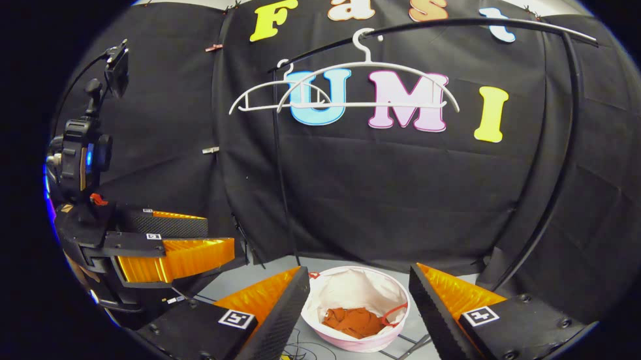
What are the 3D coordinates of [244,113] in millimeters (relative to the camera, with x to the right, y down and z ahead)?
(-426, -397, 1027)

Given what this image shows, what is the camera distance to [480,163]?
0.76 m

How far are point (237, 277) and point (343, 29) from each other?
6.044ft

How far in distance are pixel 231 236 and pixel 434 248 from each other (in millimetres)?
1282

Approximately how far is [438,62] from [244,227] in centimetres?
148.2

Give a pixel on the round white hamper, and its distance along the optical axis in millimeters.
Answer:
(341,285), 800 millimeters

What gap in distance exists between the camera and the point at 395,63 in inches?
28.53

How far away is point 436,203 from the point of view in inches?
35.94

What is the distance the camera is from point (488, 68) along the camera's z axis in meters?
0.58

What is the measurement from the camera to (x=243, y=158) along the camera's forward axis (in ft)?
3.64

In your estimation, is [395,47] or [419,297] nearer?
[419,297]

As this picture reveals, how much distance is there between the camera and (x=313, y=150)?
981 millimetres

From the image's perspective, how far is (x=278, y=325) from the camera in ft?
0.26

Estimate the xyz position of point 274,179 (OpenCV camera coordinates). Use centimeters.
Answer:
(-25.8, -0.5, 114.1)

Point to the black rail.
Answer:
[492, 22]

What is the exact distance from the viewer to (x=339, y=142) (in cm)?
92.8

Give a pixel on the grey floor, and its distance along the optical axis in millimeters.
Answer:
[232,280], 1279 millimeters

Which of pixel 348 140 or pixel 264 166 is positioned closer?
pixel 348 140

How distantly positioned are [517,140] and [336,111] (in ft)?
2.99
